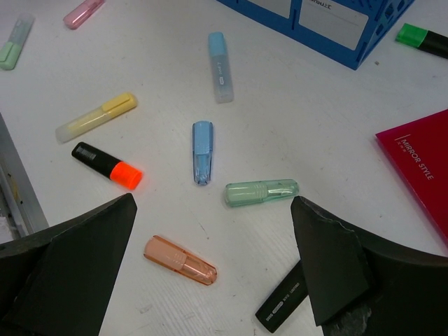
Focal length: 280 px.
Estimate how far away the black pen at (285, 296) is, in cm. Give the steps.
Actual span ≈ 2.6 cm
Edge pixels: (275, 288), (296, 306)
Span in pixels = √((296 − 275)² + (306 − 288)²) = 28 px
Distance from the camera = focal length × actual span / span in pixels = 280 × 2.6 / 28 = 26.0 cm
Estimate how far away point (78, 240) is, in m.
0.094
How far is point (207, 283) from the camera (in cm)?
28.7
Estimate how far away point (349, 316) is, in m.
0.084
